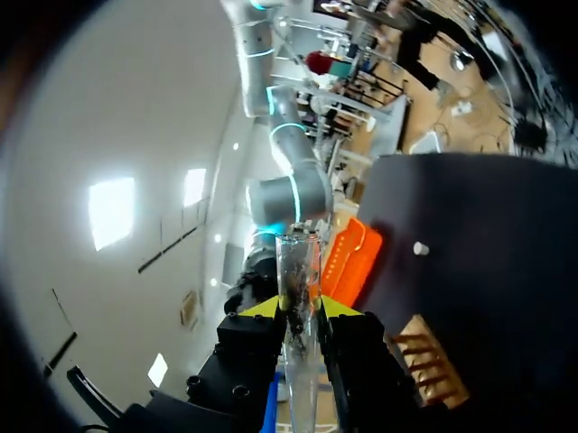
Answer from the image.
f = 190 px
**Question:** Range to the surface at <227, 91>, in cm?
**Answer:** about 275.2 centimeters

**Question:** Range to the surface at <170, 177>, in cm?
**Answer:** about 211.7 centimeters

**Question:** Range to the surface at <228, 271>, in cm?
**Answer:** about 586.5 centimeters

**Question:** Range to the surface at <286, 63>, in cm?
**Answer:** about 432.0 centimeters

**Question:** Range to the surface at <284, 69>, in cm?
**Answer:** about 440.0 centimeters

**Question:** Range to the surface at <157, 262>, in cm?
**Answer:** about 219.0 centimeters

